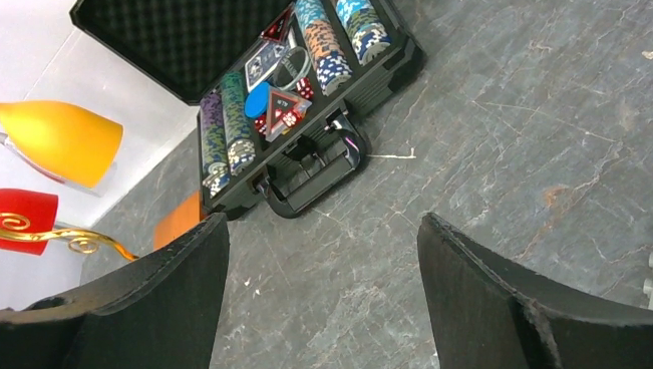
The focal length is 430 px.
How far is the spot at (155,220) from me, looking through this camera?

Somewhere near 29.8 inches.

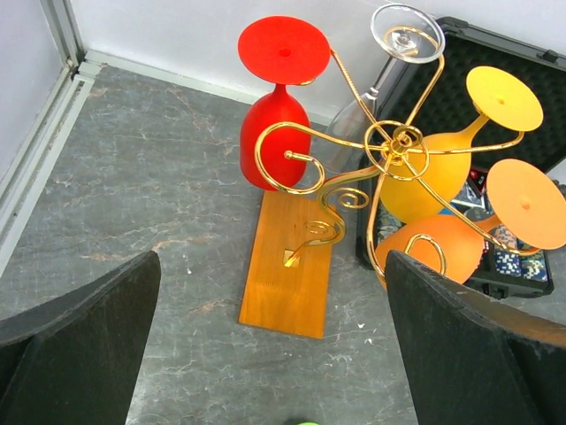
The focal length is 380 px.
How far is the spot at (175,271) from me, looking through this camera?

Somewhere near 21.4 inches.

